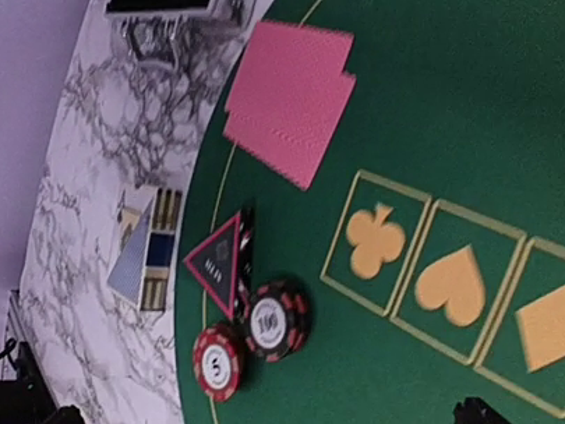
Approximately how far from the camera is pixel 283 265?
0.847 feet

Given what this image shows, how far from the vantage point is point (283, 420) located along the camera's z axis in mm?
244

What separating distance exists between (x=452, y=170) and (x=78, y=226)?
16.29 inches

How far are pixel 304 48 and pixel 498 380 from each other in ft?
0.653

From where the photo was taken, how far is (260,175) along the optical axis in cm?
27.9

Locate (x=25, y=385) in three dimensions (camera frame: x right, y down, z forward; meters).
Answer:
(-0.331, 0.229, 0.536)

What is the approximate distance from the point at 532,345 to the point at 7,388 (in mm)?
590

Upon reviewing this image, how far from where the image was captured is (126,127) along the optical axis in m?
0.425

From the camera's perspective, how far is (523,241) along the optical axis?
0.168 meters

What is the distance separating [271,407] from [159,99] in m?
0.260

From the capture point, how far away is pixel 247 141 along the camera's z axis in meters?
0.289

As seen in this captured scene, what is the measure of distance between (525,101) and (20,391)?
0.619 metres

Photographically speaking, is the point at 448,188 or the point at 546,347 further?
the point at 448,188

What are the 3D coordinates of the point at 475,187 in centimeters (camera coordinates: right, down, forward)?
(7.8, -0.9, 18.5)

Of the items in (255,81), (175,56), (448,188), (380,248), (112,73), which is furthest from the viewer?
(112,73)

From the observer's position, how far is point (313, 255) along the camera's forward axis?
244 mm

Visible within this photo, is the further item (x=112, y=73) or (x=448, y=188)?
(x=112, y=73)

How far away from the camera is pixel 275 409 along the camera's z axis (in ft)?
0.818

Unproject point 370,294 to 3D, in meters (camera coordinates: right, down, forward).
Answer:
(0.040, 0.038, 0.217)

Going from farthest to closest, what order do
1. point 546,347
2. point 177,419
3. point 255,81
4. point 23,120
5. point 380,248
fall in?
point 23,120 → point 177,419 → point 255,81 → point 380,248 → point 546,347

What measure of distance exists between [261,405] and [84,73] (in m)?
0.459

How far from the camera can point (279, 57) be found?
0.278 meters

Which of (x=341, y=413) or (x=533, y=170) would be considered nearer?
(x=533, y=170)
